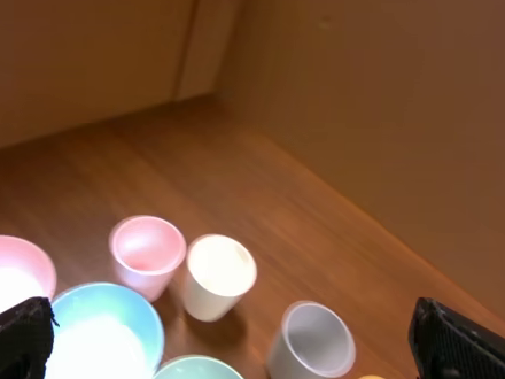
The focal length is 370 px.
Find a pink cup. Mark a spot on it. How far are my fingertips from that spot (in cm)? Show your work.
Where the fingertips would meet: at (231, 315), depth ≈ 9.5 cm
Pink cup: at (146, 239), depth ≈ 43.6 cm
Ahead = object depth − fingertip depth = 43.6 − 9.5 = 34.1 cm
Right of the fingertips ≈ -10.3 cm
Down from the fingertips ≈ 3.2 cm
Straight-line distance = √(ahead² + right² + down²) = √(34.1² + (-10.3)² + 3.2²) = 35.8 cm
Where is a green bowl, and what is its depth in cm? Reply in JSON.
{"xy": [192, 372], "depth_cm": 36.8}
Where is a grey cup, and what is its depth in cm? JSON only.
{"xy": [315, 327], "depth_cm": 42.0}
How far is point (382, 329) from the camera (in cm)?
51.6
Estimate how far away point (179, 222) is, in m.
0.543
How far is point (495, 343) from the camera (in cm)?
6.8
